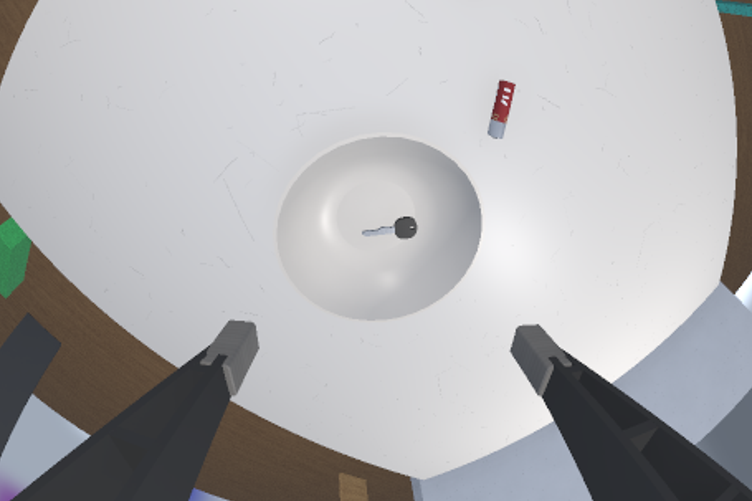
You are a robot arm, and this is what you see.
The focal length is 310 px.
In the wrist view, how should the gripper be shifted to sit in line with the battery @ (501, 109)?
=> Right by 104 millimetres, up by 106 millimetres
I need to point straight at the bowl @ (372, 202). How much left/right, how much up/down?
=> Left by 2 millimetres, up by 21 millimetres
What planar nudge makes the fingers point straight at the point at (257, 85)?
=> Left by 93 millimetres, up by 122 millimetres
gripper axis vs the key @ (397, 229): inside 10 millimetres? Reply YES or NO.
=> NO
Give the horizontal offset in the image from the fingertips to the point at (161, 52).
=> Left by 176 millimetres
